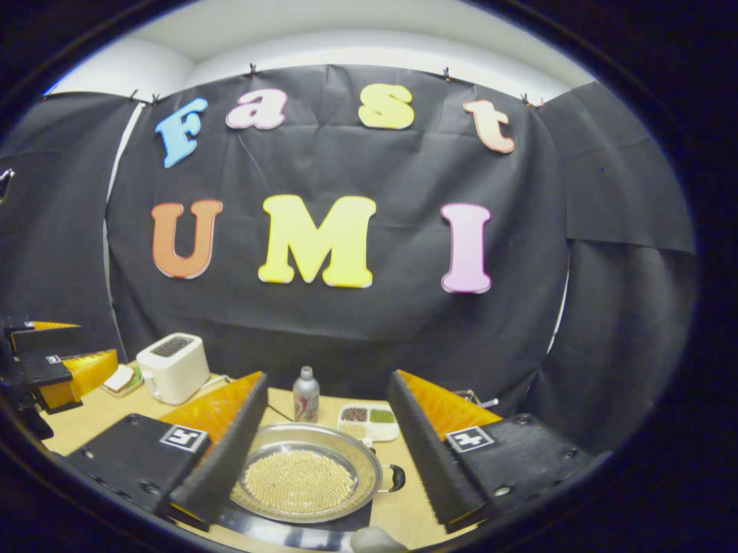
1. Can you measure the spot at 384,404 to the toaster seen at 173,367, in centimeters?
approx 61.2cm
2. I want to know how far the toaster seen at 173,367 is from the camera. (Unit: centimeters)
It's roughly 45.4cm from the lens.
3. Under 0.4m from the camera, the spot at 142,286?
No.
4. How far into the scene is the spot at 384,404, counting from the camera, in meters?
Approximately 0.644m.
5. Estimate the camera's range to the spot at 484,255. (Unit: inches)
The spot at 484,255 sits about 27.7in away.
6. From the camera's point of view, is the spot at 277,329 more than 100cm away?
No.
